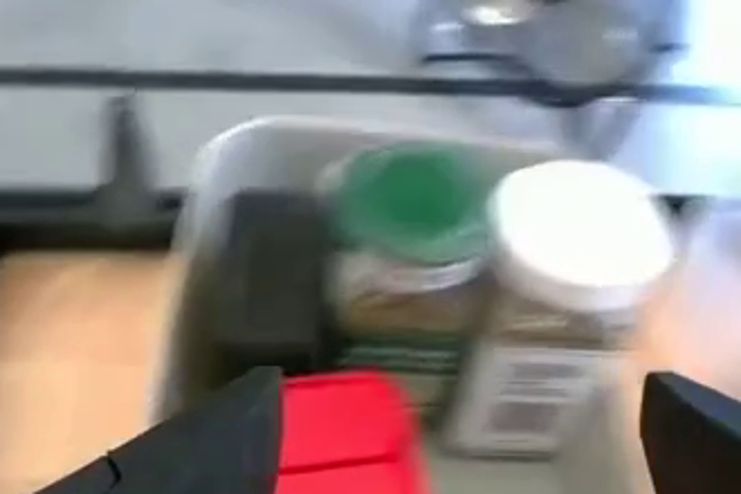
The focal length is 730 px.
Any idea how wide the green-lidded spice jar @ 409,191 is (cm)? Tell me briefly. That'd be about 4.2 centimetres.
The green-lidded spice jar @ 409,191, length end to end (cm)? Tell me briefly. 7.7 centimetres.
